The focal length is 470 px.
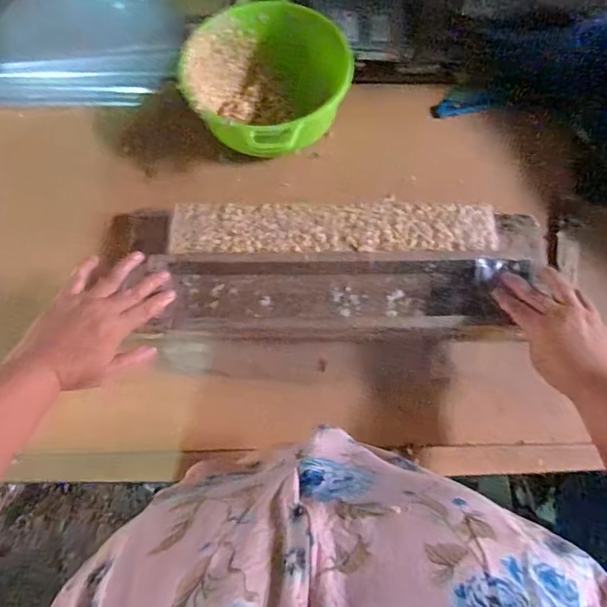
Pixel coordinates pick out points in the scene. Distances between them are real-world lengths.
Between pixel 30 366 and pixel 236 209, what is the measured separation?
10.18 inches

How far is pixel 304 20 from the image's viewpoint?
58.2 cm

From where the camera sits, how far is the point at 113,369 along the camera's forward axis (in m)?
0.470

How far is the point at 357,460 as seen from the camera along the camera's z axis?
0.355 metres

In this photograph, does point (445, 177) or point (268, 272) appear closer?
point (268, 272)

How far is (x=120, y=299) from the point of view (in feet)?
1.581

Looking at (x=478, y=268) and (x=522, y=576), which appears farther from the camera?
(x=478, y=268)

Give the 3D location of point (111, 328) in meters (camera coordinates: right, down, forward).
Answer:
(-0.187, 0.022, 0.469)

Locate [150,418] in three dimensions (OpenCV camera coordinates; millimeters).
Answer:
(-166, 122, 529)

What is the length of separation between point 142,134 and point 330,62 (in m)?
0.273

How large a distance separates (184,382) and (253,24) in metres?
0.480

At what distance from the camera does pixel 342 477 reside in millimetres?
323

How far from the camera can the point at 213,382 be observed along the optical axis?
54.6 centimetres

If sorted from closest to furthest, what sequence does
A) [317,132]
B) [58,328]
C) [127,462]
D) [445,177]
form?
[58,328] < [127,462] < [317,132] < [445,177]

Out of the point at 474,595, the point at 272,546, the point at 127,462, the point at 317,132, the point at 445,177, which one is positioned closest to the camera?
the point at 474,595

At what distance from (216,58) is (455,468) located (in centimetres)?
59.4

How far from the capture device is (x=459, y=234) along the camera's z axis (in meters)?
0.531

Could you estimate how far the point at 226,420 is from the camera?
1.801ft

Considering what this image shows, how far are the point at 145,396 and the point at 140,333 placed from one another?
7.6 cm

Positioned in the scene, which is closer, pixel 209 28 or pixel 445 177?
pixel 209 28

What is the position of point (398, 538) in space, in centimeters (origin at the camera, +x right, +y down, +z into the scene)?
(5.1, 12.4, 26.1)

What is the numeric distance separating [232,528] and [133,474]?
0.960 feet

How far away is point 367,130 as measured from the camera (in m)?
0.820
